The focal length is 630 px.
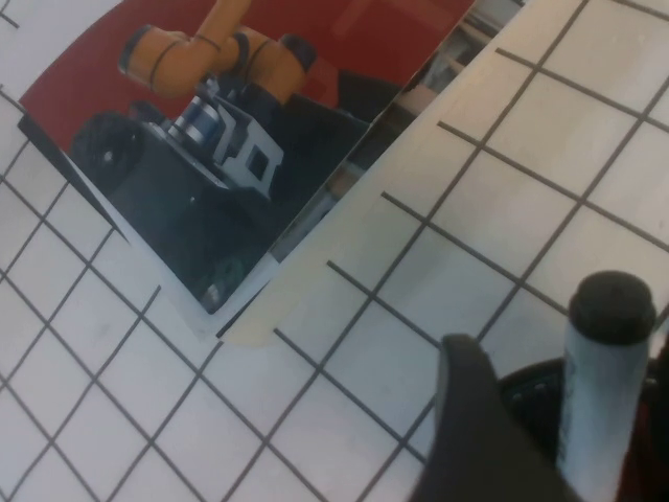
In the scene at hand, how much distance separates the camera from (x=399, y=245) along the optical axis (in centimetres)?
27.8

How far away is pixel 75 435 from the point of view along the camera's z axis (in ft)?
1.059

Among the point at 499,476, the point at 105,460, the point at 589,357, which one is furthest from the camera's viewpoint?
the point at 105,460

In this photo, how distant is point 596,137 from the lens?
0.839ft

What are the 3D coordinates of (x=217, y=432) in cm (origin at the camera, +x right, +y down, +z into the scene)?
(-5.0, 8.0, 29.1)

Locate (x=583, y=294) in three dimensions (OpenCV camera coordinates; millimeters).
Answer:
(53, 7, 130)

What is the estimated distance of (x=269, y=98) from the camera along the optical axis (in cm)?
27.7

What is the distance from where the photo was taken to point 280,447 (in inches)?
10.94

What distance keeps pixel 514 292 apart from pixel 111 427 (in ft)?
0.671

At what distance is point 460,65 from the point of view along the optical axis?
244mm

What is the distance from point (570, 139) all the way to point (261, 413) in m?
0.177

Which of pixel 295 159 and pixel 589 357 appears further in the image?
pixel 295 159

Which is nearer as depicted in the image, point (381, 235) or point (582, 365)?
point (582, 365)

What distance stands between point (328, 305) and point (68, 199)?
177mm

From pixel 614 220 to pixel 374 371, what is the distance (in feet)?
0.369

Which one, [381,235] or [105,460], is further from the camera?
[105,460]

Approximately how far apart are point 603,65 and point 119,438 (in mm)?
277

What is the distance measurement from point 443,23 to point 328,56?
0.163 feet

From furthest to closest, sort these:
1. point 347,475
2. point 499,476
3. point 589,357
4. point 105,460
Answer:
point 105,460
point 347,475
point 589,357
point 499,476

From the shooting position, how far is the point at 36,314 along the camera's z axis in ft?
1.158

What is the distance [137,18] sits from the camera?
32.2 centimetres

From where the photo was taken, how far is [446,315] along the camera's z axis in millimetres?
262

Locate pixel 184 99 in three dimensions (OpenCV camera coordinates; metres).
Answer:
(-0.066, -0.074, 0.297)
